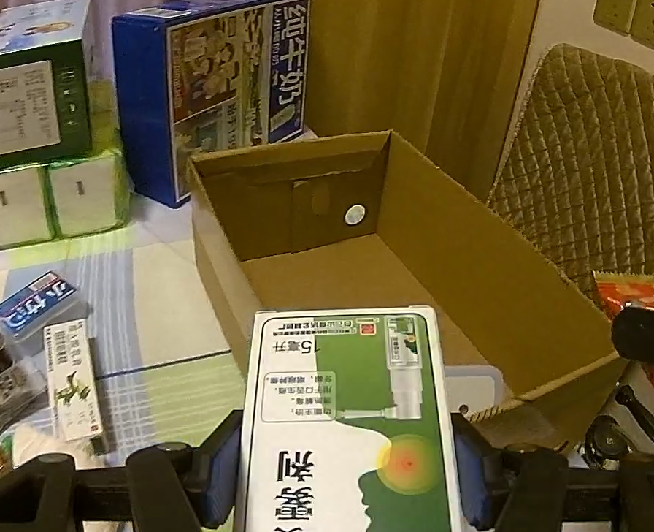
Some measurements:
Prompt: Distance of the green-and-white spray carton at [353, 441] relative to point [645, 220]?
Response: 77.4cm

Prompt: Checking: how far is the green-and-white spray carton at [353, 441] from my camera right now?
Response: 13.2cm

Prompt: What is the distance between the camera and point [436, 138]?
Response: 102.5cm

Prompt: Of point [645, 220] and point [549, 444], which has the smaller depth?
Response: Point [549, 444]

Prompt: please estimate depth for point [124, 108]
Response: 60.1cm

Prompt: What depth does the camera see point [411, 296] at?
Response: 55.3cm

